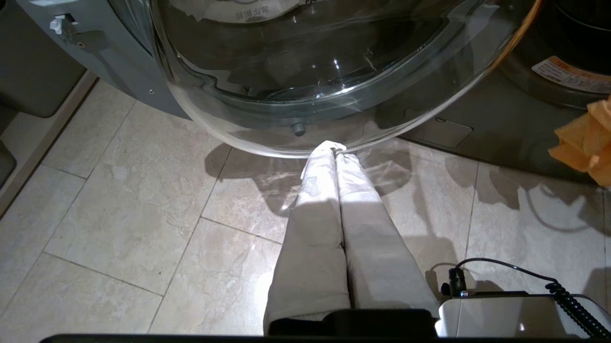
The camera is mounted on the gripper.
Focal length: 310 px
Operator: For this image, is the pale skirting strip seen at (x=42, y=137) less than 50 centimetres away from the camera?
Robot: no
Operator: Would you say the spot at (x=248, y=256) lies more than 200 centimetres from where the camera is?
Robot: no
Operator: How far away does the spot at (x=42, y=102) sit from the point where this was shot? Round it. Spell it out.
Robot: seventy-nine centimetres
